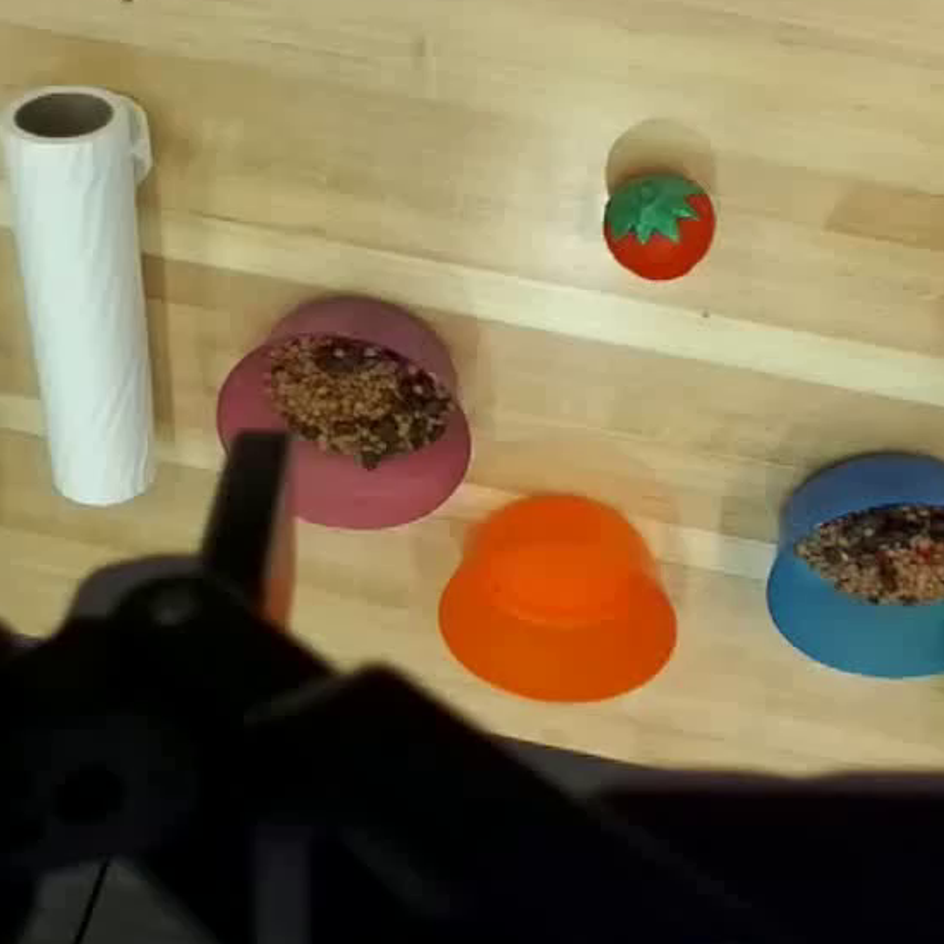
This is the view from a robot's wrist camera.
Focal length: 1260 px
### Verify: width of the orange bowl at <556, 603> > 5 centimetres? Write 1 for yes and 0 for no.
1

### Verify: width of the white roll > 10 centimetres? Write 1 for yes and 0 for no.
0

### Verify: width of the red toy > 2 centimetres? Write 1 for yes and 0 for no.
1

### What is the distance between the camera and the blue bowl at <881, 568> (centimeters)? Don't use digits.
sixty-two centimetres

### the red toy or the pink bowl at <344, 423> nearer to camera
the red toy

